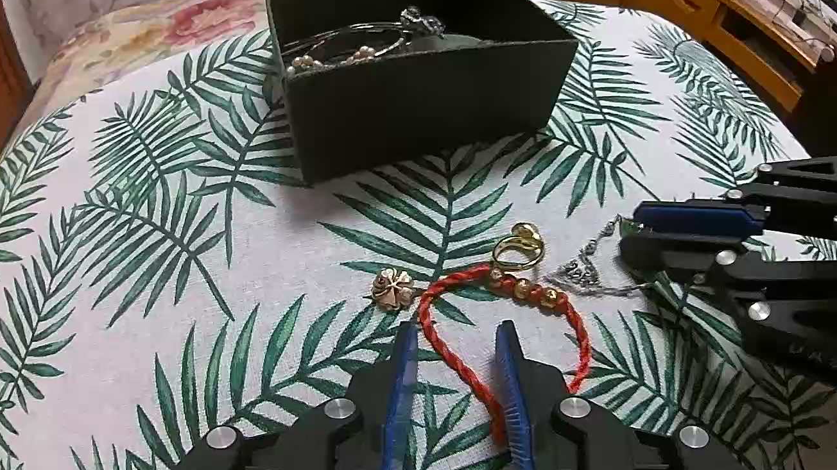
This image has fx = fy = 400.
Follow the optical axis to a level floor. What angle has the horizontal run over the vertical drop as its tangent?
33 deg.
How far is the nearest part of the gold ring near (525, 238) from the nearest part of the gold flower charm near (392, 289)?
3.2 centimetres.
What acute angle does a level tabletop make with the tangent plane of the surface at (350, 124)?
89 deg.
